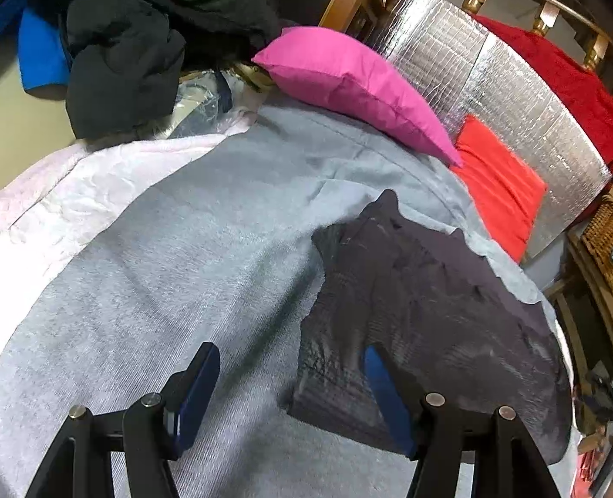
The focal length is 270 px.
Q: Range to the grey blanket at (187, 274)?
A: 21.0 centimetres
Q: Out of the pink pillow at (353, 87) and the surface at (329, 412), which one is the farther away?
A: The pink pillow at (353, 87)
Q: How far is the pink pillow at (353, 87) away from the grey blanket at (187, 274)?
A: 34.5 centimetres
